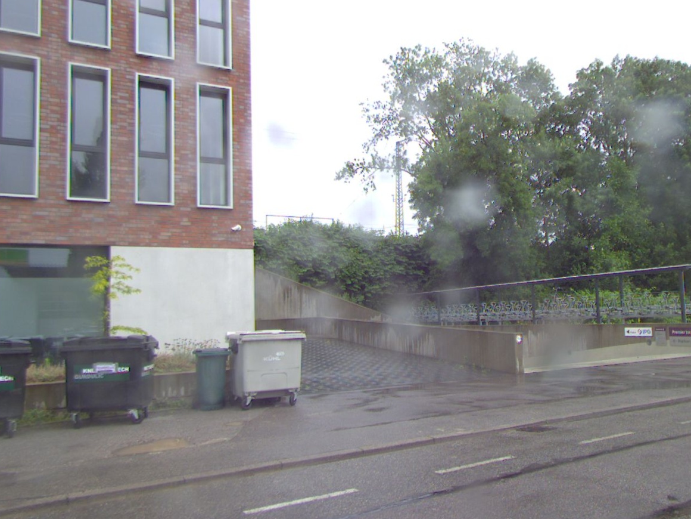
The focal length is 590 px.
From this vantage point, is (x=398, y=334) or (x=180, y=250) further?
(x=398, y=334)

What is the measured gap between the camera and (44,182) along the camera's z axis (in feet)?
43.4

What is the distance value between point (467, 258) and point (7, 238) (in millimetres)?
32925

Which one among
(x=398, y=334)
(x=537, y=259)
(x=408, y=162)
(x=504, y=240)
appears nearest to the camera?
(x=398, y=334)

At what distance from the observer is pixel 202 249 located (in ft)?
47.2

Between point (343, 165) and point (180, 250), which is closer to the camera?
point (180, 250)

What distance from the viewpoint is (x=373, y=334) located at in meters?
22.4

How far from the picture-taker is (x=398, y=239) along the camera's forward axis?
47.4 metres

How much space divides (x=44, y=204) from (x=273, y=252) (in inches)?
1138

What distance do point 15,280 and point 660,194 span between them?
43900mm

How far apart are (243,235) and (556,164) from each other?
37047 mm

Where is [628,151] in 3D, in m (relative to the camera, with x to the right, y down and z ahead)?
(23.84, -8.76, 47.33)

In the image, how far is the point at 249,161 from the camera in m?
15.2

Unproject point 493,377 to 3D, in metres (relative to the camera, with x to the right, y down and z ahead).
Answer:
(4.02, 3.06, 15.54)

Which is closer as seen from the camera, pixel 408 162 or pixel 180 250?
pixel 180 250

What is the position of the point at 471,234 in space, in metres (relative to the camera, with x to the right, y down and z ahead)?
(9.03, -1.74, 41.19)

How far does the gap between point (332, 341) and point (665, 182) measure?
3213 centimetres

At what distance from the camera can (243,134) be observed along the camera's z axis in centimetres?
1504

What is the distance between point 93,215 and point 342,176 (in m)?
36.8

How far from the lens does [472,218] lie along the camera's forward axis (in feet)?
120

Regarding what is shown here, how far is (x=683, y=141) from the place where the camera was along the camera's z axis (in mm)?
43394

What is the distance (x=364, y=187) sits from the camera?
164ft

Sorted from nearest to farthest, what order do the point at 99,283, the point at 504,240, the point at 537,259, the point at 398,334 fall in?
the point at 99,283
the point at 398,334
the point at 504,240
the point at 537,259
